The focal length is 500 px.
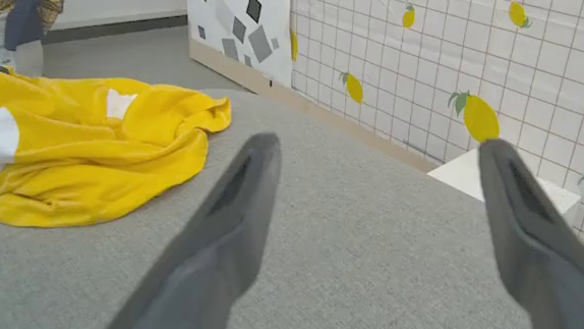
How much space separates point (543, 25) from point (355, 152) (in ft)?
1.617

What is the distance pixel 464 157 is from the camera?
913 mm

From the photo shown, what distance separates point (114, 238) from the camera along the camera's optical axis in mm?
351

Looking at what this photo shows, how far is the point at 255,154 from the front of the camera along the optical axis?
0.102m

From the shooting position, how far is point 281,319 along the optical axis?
0.288m

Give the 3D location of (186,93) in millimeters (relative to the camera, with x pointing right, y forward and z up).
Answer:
(-101, 507, 71)

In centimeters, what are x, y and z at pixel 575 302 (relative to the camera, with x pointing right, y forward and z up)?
(4.0, 6.9, -2.0)

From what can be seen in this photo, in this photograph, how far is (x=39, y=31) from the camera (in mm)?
1340

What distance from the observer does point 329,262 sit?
0.328m

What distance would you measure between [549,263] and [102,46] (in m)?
1.920

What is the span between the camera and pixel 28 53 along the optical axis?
139.8cm

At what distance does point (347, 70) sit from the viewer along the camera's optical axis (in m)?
1.146

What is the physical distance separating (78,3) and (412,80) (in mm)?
1314

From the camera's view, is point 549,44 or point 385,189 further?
point 549,44

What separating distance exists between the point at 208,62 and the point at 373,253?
139.2 centimetres

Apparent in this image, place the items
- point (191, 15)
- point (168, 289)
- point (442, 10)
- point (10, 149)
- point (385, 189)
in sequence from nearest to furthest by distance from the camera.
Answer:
point (168, 289), point (10, 149), point (385, 189), point (442, 10), point (191, 15)

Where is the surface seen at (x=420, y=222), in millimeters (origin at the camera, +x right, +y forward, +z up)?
(97, 373, -43)

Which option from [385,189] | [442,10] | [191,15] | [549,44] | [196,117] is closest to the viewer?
[385,189]

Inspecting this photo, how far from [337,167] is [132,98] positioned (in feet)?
0.718

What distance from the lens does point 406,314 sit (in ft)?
0.953

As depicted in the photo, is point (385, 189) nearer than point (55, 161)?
No

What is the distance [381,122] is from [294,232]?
80.1cm

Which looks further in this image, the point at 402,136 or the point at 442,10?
the point at 402,136
